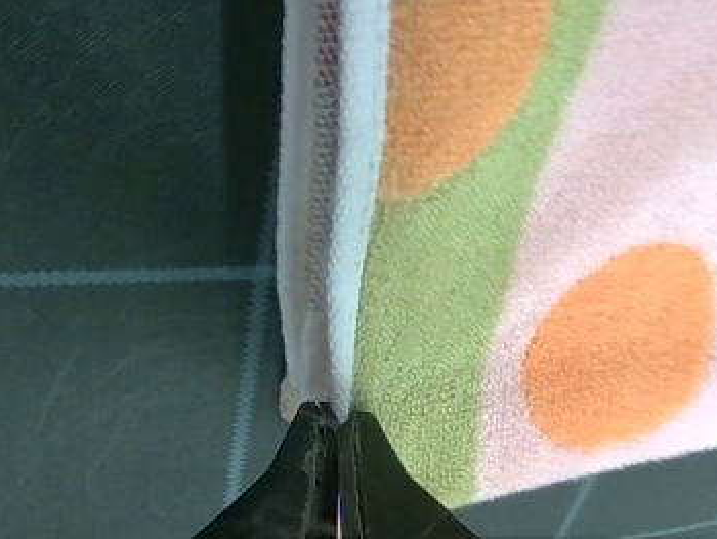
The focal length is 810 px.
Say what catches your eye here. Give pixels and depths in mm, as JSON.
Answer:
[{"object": "towel", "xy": [683, 142], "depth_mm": 144}]

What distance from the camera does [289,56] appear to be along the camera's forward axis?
11.9 cm

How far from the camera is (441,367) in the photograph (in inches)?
6.01

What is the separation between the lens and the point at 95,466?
163mm

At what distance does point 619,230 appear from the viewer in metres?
0.150

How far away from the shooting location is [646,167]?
14.4 centimetres

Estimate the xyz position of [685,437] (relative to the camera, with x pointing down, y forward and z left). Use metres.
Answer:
(0.039, 0.186, -0.077)

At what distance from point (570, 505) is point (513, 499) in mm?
22

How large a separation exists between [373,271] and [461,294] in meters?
0.018

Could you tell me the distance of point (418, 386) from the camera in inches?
6.02

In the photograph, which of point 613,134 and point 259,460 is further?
point 259,460

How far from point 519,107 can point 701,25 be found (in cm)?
3.2

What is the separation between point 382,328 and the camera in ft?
0.473

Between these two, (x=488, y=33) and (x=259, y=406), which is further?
(x=259, y=406)

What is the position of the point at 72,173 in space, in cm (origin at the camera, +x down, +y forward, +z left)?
(-1.5, 12.6, 4.4)

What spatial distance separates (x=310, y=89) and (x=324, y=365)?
0.047m

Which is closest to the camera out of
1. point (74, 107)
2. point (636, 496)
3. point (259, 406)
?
point (74, 107)

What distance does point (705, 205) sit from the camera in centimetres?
15.3
